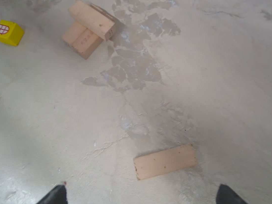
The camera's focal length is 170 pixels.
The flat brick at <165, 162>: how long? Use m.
About 0.076 m.
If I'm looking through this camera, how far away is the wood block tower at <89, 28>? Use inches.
About 10.1 in.
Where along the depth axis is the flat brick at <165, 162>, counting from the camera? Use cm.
About 20.0 cm.
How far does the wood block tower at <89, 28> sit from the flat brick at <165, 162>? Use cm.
About 21.1 cm.
